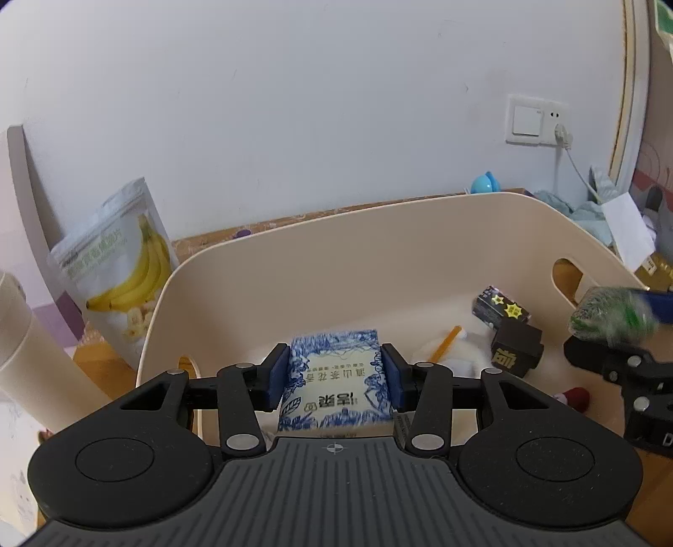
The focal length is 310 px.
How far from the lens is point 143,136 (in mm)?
343

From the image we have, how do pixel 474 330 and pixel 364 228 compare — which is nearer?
pixel 364 228

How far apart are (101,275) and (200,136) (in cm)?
24.1

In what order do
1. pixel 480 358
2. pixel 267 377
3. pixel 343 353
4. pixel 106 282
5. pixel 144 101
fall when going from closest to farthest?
pixel 267 377 < pixel 343 353 < pixel 480 358 < pixel 106 282 < pixel 144 101

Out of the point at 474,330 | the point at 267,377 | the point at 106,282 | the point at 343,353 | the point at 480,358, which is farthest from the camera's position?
the point at 474,330

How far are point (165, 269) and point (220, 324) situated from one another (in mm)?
108

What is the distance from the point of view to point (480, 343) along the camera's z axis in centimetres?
25.8

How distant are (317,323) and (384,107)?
315 millimetres

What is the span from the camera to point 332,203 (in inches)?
18.54

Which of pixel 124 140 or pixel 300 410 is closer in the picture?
pixel 300 410

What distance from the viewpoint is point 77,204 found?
36.6 centimetres

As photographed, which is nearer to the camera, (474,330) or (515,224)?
(515,224)

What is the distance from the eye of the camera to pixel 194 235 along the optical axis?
0.453 m

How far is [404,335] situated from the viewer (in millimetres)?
274

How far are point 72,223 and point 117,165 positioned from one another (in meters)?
0.144

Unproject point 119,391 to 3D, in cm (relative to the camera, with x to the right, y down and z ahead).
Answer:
(-21.7, 11.5, 24.5)

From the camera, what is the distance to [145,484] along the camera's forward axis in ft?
0.137

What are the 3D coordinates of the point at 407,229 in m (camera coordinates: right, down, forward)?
(0.054, -0.036, 0.234)

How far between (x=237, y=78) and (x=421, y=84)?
25.3 centimetres

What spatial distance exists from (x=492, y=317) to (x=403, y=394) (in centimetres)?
19.9

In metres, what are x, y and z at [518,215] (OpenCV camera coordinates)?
(0.158, -0.053, 0.235)

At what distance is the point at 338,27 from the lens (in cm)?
31.1

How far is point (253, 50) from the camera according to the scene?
0.311 metres
